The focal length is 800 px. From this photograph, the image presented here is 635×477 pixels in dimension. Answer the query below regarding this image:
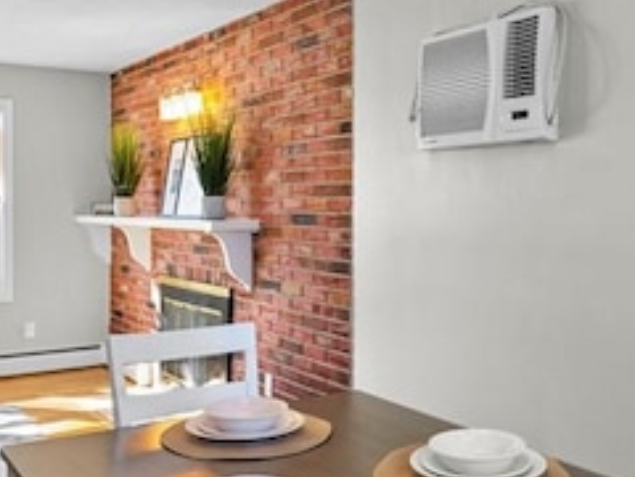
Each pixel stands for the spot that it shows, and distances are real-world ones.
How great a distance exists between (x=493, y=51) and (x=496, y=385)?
1090mm

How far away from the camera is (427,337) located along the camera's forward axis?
9.62ft

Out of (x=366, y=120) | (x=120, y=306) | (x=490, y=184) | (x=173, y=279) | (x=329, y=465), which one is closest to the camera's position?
(x=329, y=465)

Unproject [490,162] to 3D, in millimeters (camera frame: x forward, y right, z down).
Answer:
(2605, 585, -253)

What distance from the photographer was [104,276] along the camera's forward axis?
6.18 m

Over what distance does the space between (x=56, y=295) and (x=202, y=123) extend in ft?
6.84

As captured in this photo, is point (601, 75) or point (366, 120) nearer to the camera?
point (601, 75)

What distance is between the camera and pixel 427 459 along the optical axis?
1.48 meters

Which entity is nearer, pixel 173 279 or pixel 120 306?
pixel 173 279

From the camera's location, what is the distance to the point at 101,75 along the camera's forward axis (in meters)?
6.07

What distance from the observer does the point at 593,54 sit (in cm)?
221

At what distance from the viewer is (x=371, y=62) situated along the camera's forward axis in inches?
126

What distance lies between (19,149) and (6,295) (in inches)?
39.4

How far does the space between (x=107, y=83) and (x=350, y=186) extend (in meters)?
3.32

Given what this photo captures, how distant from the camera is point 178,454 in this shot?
1639mm

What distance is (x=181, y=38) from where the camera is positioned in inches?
188

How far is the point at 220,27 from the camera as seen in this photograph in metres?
4.41

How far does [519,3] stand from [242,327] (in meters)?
1.32

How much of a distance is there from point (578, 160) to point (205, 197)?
2344 mm

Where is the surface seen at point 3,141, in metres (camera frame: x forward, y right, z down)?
(5.76, -2.10, -0.67)

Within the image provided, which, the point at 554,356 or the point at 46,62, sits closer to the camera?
the point at 554,356

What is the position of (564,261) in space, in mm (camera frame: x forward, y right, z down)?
(2329, 748, 66)

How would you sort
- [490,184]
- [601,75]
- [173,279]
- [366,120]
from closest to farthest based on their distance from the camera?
[601,75], [490,184], [366,120], [173,279]
